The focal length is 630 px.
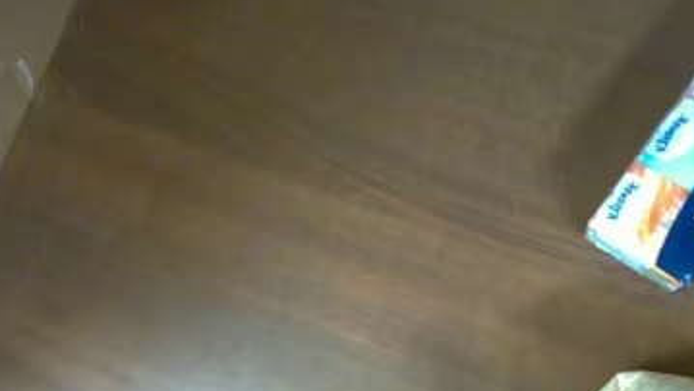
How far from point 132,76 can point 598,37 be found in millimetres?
395

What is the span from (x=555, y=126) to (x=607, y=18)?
95 mm

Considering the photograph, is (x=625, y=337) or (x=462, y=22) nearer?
(x=625, y=337)

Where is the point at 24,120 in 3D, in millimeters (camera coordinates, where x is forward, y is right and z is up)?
(619, -283, 64)

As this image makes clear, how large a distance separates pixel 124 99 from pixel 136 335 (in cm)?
20.5

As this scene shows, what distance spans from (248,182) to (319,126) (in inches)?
2.90

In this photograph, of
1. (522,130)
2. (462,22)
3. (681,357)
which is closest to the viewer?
(681,357)

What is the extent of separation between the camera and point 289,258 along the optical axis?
50.3 centimetres

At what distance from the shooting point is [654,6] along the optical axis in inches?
18.13

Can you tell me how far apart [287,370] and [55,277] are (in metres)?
0.23

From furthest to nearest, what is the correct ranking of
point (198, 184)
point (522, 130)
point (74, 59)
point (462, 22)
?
1. point (74, 59)
2. point (198, 184)
3. point (462, 22)
4. point (522, 130)

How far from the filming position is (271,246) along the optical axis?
510 mm

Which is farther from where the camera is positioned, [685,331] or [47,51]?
[47,51]

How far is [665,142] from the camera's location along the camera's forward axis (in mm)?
376

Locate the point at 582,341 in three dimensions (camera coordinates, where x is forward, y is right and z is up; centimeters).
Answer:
(41.5, 16.5, -10.2)

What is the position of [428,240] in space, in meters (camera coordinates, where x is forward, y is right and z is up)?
(0.470, 0.062, -0.034)

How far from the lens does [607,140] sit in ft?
1.46

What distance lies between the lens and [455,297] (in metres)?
0.45

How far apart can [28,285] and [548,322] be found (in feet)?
1.43

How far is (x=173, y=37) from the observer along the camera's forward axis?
1.939 ft

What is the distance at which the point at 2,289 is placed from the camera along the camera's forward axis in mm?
581

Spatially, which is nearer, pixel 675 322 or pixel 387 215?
pixel 675 322

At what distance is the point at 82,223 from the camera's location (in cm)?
57.2
